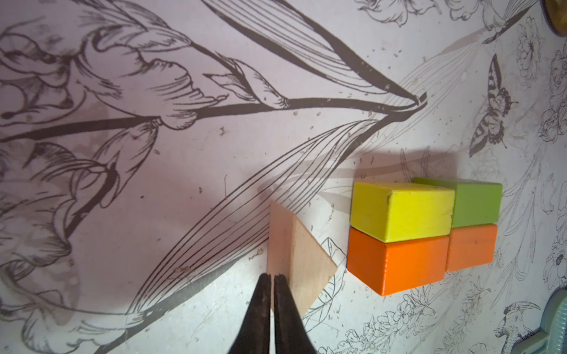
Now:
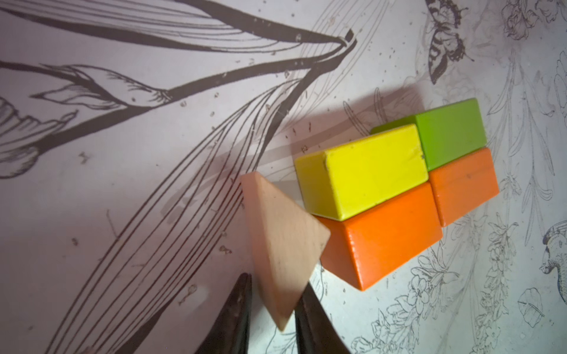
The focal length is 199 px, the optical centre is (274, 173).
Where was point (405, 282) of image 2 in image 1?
[397, 302]
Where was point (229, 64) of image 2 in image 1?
[334, 92]
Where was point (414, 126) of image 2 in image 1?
[453, 192]
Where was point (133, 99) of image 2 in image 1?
[265, 98]
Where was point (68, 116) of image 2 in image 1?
[222, 97]
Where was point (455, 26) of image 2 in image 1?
[503, 115]
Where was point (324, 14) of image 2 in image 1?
[411, 74]
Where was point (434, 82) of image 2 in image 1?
[470, 156]
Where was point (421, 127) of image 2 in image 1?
[458, 194]
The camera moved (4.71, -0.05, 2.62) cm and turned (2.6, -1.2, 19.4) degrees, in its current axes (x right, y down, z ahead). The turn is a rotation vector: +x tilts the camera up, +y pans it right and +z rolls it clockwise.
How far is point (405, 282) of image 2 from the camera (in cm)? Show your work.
Match in image 1: (397, 302)
Lens distortion: small, but non-square pixels can throw off triangulation
Depth by eye: about 13.5 cm
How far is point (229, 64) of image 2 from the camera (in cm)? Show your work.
Match in image 1: (334, 92)
Lens distortion: small, but non-square pixels can throw off triangulation
Depth by eye: about 10.3 cm
